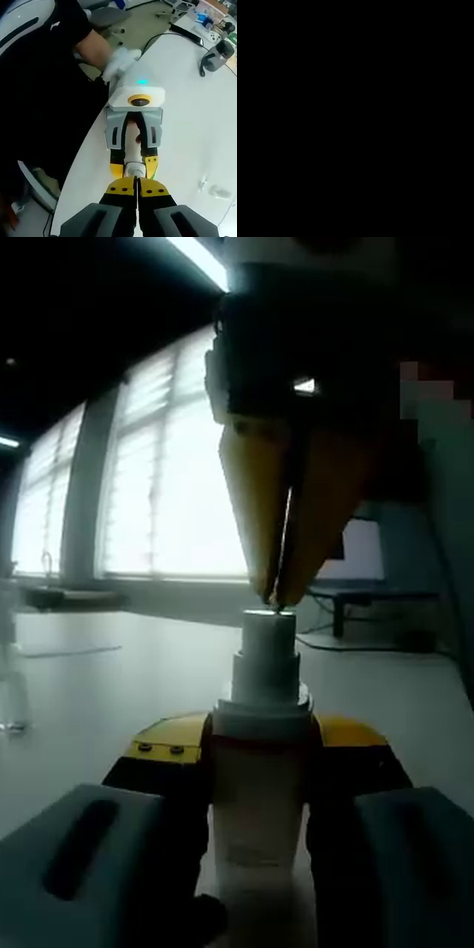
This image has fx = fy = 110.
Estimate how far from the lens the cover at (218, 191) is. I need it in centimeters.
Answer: 14.3 cm
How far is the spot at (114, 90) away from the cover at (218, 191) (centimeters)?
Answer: 30.0 cm
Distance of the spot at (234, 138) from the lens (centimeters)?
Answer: 23.3 cm
